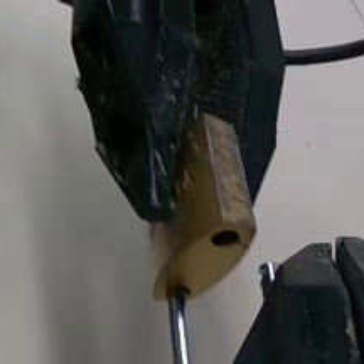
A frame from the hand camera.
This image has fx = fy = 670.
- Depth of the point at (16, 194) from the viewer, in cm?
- 26.8 cm
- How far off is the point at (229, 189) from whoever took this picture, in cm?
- 10.4 cm
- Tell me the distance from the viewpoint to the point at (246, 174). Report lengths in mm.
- 119 mm
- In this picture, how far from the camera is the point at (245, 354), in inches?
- 2.8 in
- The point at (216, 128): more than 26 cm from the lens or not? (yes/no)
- No
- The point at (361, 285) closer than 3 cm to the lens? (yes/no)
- No
